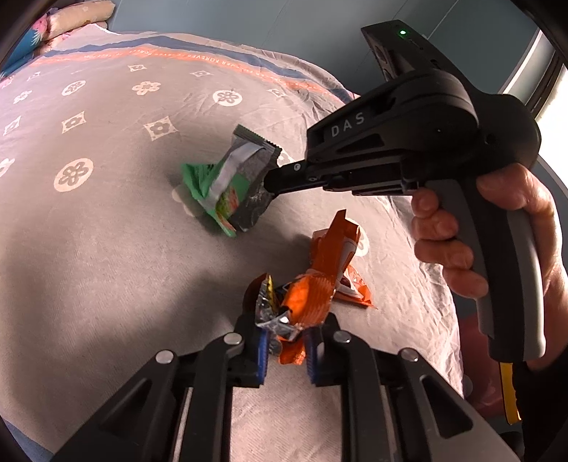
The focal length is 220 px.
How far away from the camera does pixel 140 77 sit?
244 mm

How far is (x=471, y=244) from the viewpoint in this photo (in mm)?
81

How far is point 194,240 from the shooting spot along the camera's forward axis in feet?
0.50

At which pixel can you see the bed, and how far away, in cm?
(104,249), 11.6 cm

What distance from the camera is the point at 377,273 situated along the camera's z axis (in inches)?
8.31

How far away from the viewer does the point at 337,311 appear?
16.5 centimetres

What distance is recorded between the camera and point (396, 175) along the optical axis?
0.12 m

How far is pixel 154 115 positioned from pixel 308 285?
0.26 metres

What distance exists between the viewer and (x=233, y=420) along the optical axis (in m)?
0.09

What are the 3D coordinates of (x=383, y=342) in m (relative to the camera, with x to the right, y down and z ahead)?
(0.087, 0.097, 0.163)

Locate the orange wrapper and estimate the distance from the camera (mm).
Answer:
(313, 284), 112 mm

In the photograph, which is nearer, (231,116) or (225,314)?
(225,314)

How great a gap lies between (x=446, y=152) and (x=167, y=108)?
0.29m

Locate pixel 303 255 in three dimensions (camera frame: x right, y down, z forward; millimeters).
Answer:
(17, 21, 187)

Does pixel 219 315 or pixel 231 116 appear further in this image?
pixel 231 116

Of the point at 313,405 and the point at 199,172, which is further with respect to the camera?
the point at 199,172

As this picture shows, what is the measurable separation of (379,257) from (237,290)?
16.1 centimetres

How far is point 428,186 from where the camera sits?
0.319 ft

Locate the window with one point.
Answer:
(544,77)

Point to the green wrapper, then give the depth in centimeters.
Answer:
[227, 183], 15.1 centimeters

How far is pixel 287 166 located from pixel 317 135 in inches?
1.86
